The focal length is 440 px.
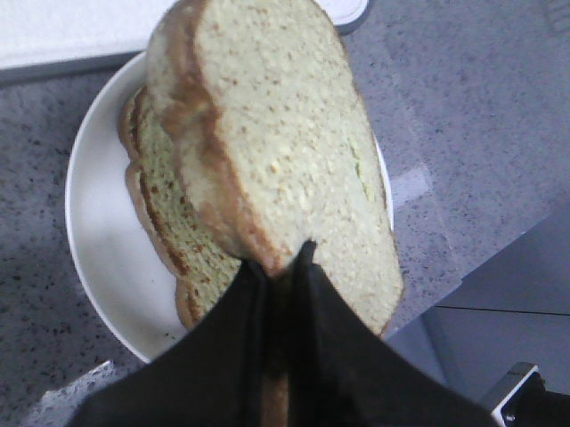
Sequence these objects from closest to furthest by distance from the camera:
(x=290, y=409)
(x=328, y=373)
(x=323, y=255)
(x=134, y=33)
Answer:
(x=328, y=373)
(x=290, y=409)
(x=323, y=255)
(x=134, y=33)

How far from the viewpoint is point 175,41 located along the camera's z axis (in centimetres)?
10.5

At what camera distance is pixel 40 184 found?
192 millimetres

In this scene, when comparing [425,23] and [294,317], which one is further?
[425,23]

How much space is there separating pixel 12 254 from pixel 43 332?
35 mm

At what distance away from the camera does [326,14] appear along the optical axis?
0.513 ft

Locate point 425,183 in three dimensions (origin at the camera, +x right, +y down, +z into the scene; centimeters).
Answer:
(10.3, -0.7, 32.3)

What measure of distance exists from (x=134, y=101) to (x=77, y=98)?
28 mm

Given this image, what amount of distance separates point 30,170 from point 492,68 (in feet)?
1.220

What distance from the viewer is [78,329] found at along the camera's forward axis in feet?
0.626

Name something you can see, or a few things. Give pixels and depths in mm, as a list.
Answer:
- bread [285,151]: 122 mm

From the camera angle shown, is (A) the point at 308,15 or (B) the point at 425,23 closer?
(A) the point at 308,15

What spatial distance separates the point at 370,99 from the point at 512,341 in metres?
1.042

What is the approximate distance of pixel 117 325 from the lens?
18.4cm

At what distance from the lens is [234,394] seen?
59 millimetres

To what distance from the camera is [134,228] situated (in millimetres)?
207

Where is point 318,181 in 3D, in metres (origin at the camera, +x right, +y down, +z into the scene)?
(0.010, -0.004, 0.134)

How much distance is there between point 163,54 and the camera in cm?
10.8
